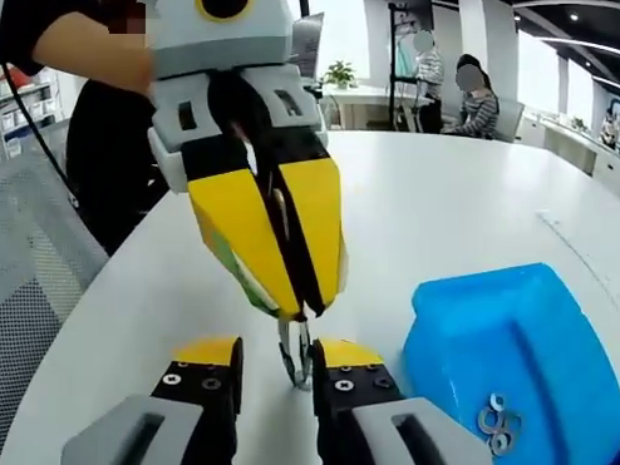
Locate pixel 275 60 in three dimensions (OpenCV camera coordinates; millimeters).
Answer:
(-17, -96, 125)

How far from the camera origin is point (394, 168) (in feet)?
1.406

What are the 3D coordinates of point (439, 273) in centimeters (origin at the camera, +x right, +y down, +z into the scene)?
(11.6, 3.7, 21.4)

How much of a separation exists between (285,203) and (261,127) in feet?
0.126

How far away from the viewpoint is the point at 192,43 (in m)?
0.096

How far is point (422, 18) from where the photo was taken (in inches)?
46.56

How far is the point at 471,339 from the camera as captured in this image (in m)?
0.151

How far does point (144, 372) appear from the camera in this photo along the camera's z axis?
5.19 inches

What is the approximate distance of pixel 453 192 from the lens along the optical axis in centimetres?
34.9

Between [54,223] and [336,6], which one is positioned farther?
[336,6]

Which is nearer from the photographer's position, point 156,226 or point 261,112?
point 261,112

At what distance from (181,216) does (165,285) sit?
128 mm

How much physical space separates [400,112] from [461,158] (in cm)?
180.1

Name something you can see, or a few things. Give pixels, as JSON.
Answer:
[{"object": "tweezers", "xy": [294, 355]}]

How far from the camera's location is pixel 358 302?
19.3cm

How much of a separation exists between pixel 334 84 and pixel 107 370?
3.222 meters

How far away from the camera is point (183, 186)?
0.096 metres

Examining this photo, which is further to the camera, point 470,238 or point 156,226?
point 156,226
